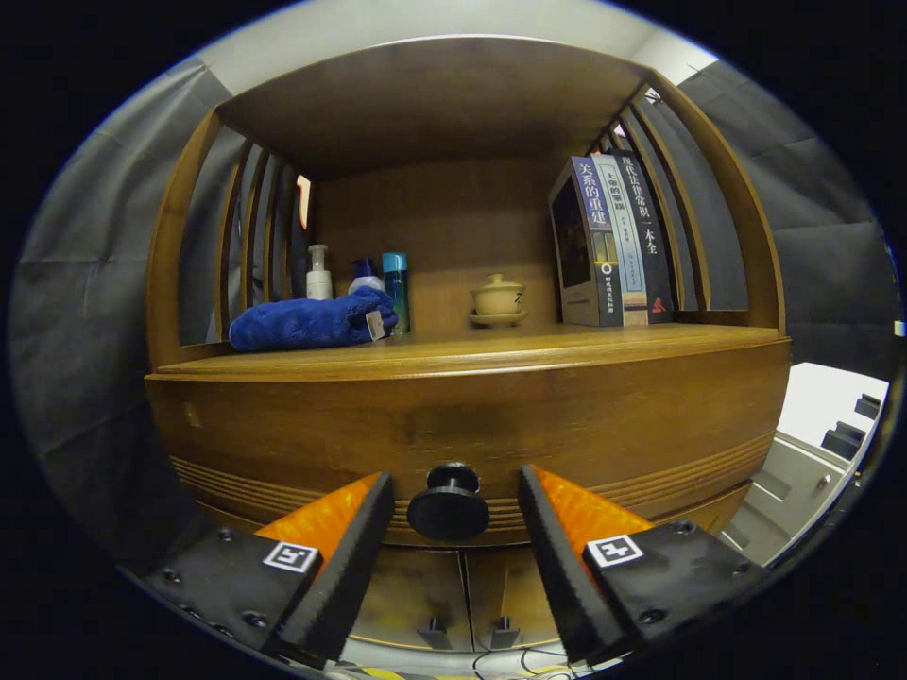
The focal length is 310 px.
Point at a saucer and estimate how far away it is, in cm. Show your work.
Position in the image: (489, 319)
Opposite edges: (472, 321), (524, 317)
Size in the image = √((524 − 472)² + (321 − 317)²) = 52 px
Physical size ≈ 8.0 cm
Distance = focal length × physical size ÷ size in the image = 310 × 8.0 ÷ 52 = 47.7 cm
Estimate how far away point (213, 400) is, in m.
0.18
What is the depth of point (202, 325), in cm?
30.2
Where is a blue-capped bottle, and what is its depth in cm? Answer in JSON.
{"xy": [393, 258], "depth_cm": 48.0}
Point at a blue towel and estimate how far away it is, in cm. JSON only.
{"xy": [292, 324], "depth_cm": 29.6}
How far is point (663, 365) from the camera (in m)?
0.16
